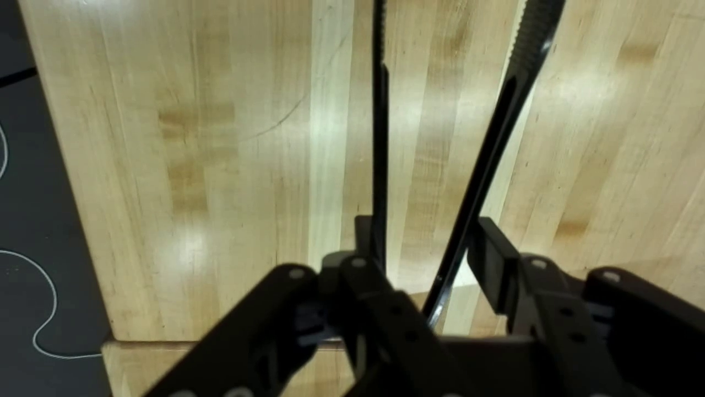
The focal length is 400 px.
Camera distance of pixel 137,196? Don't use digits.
Thirty centimetres
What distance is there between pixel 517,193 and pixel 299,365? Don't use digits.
Twenty-six centimetres
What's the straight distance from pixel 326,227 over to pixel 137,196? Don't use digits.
Fifteen centimetres
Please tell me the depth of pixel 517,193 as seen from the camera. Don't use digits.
Thirty-two centimetres
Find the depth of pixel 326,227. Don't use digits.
Thirty-three centimetres
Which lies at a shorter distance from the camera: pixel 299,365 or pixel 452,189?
Pixel 299,365
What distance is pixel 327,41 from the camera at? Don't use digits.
Twenty-six centimetres
